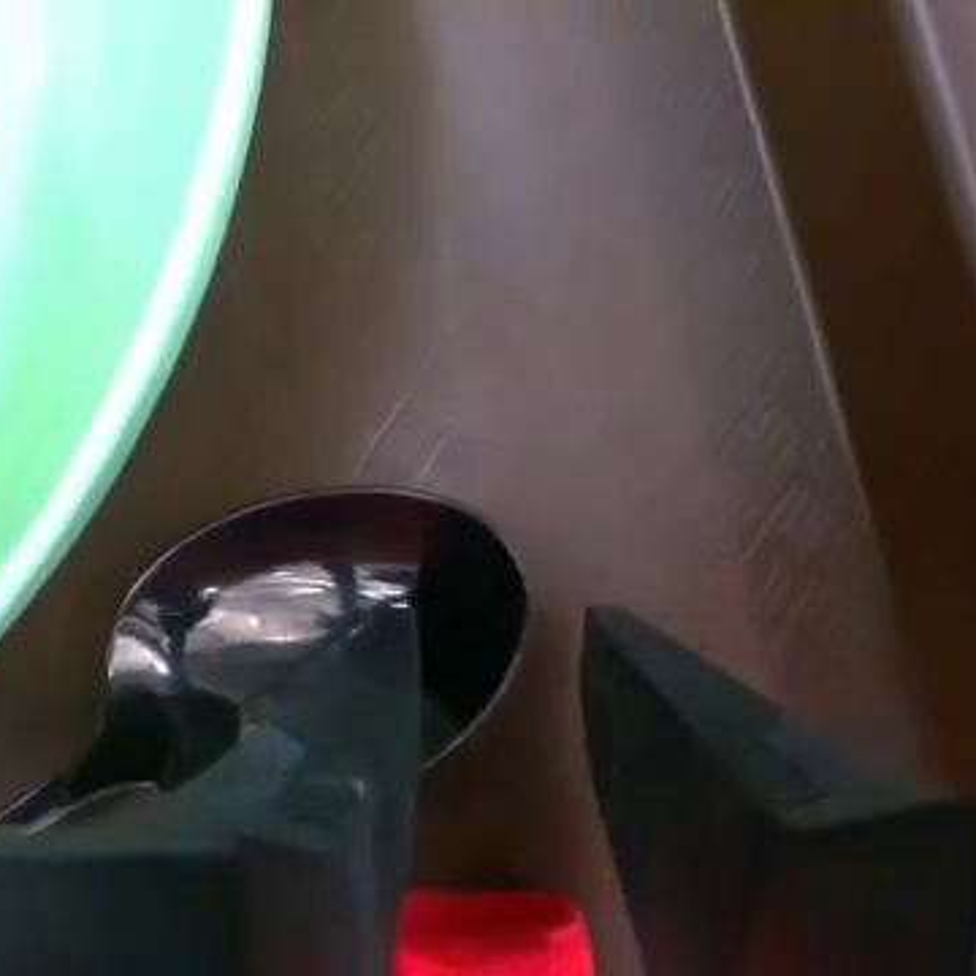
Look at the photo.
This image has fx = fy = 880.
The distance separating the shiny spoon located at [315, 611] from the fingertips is 1 inch.
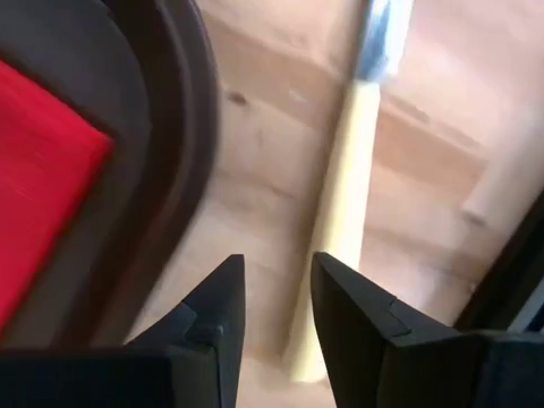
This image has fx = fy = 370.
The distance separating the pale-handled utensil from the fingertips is 2 inches.
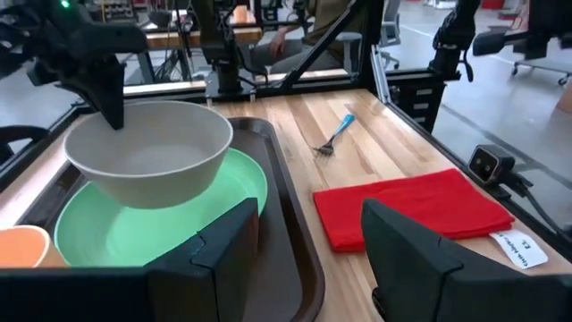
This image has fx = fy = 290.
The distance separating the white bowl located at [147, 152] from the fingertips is 13 inches.
